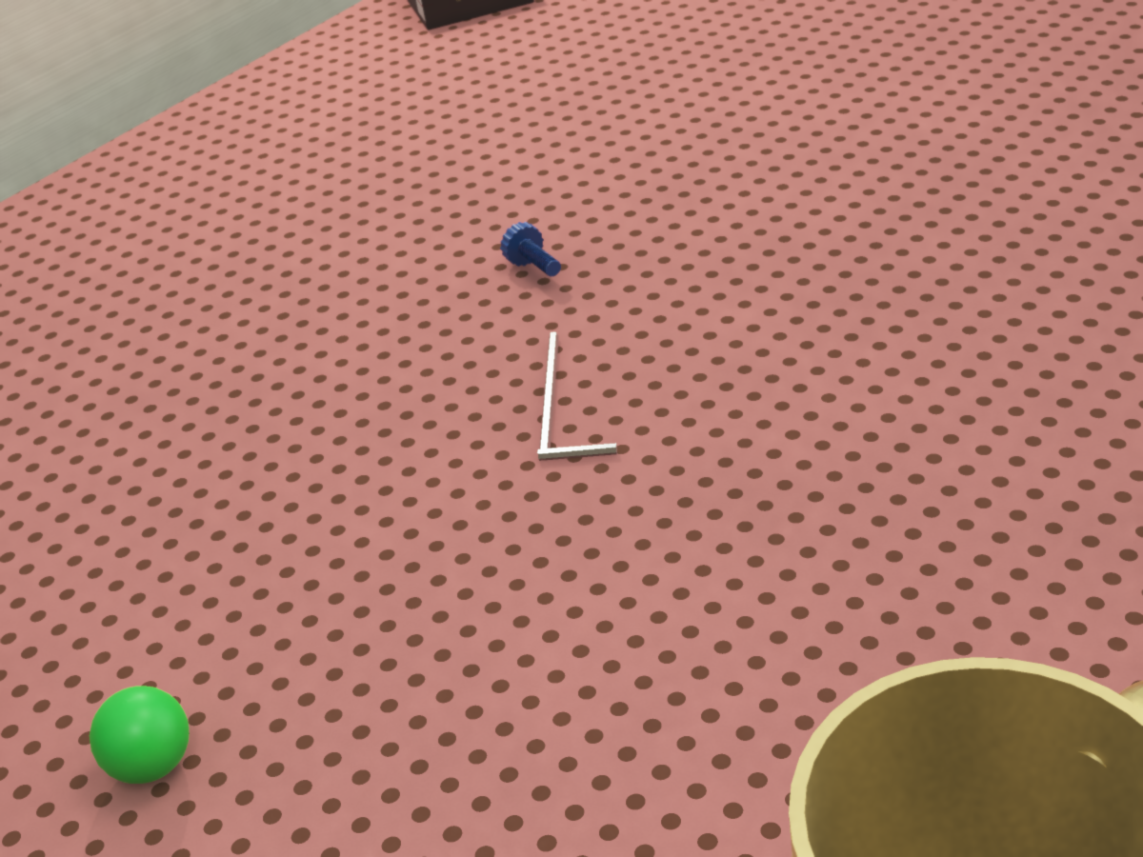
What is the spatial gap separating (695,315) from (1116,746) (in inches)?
13.62

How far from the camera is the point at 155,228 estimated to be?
2.477 ft

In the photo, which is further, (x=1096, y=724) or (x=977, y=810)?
(x=977, y=810)

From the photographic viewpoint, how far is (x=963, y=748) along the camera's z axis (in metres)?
0.330

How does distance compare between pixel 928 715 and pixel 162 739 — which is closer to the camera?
pixel 928 715

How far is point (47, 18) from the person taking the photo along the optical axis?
33.64 inches

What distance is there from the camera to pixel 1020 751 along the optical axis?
1.073ft

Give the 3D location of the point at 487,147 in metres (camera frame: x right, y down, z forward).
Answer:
(-0.043, -0.144, 0.775)

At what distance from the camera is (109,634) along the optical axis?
52.6cm

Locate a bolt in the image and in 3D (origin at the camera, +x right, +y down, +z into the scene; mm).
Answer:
(528, 249), at (-19, -79, 666)

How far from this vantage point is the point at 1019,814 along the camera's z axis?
34.0cm

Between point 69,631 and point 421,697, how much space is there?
0.450 ft

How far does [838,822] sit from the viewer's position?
0.325 meters

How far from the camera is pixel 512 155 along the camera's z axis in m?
0.763

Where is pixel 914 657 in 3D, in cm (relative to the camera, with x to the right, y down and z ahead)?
(10.6, 7.1, 46.8)

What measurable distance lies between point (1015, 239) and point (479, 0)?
0.397m

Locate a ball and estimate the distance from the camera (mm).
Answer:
[139, 734], 452 mm

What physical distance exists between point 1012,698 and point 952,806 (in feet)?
0.126
